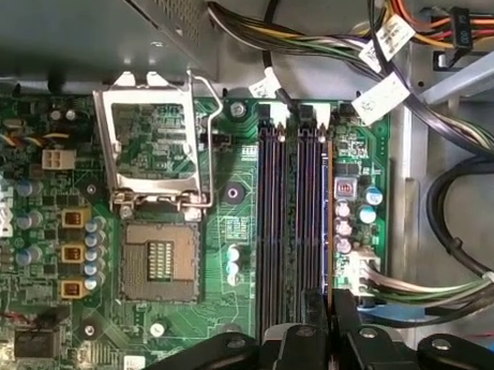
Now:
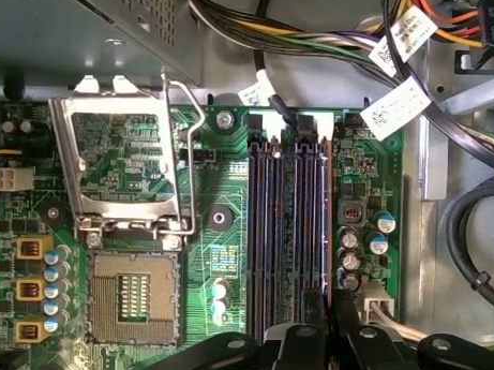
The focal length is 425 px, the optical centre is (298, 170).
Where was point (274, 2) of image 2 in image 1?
[280, 10]
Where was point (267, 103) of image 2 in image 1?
[274, 95]
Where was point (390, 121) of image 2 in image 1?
[376, 109]
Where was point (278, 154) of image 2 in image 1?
[283, 138]
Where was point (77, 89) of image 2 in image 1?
[117, 83]
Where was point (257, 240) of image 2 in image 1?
[265, 212]
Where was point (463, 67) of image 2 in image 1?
[440, 65]
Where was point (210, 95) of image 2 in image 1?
[225, 89]
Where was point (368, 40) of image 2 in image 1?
[358, 42]
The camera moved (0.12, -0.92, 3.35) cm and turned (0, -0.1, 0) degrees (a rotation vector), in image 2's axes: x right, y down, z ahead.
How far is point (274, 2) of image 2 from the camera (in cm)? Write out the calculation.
Match in image 1: (280, 10)
Lens distortion: small
Corrected for the turn = (280, 10) rotated by (0, 0.1, 0) degrees = (281, 10)
Shift in y = 10 − 2 = 8 px, too small to triangulate
Depth ≈ 19.5 cm
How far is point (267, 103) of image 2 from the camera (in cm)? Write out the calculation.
Match in image 1: (274, 95)
Lens distortion: small
Corrected for the turn = (274, 95) rotated by (0, 0.1, 0) degrees = (275, 95)
Shift in x = 275 − 267 = 8 px, too small to triangulate
Depth ≈ 18.8 cm
